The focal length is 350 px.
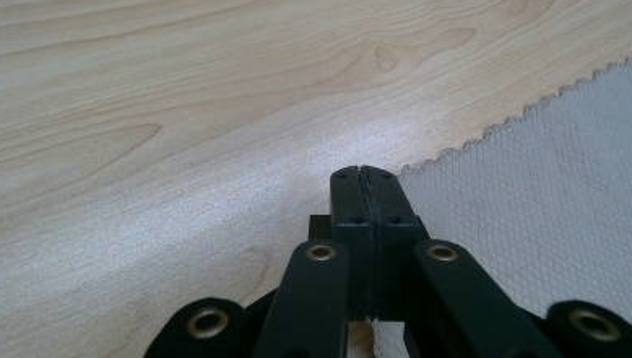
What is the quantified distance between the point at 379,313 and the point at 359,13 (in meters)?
0.149

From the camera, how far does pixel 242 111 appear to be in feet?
0.482

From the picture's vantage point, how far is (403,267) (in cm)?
8.0

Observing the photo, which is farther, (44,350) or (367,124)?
(367,124)

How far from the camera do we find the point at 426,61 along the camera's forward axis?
172mm

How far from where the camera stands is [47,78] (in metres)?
0.140

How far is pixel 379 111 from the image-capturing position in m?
0.156

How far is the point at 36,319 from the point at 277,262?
2.93 inches

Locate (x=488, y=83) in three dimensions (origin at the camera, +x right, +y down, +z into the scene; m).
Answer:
(0.085, -0.047, 0.172)

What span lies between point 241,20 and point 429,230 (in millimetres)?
126

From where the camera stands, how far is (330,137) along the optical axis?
14.8cm

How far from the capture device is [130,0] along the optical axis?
0.160 m

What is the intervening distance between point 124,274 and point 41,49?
3.96 inches

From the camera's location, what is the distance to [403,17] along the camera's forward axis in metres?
0.181

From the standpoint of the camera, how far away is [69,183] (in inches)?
4.97

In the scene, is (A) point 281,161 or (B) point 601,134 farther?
(B) point 601,134

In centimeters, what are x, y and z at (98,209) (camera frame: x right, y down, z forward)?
(-7.6, 1.0, 12.4)

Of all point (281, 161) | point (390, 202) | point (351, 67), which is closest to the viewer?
point (390, 202)

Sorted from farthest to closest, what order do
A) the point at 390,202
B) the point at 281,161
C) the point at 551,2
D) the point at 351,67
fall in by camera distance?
the point at 551,2 > the point at 351,67 > the point at 281,161 > the point at 390,202

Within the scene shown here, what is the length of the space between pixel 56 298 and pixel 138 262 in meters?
0.025

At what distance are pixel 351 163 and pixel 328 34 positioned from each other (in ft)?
0.224

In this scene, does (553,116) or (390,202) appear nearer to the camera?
(390,202)

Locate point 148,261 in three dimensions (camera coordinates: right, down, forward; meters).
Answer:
(-0.056, 0.028, 0.120)
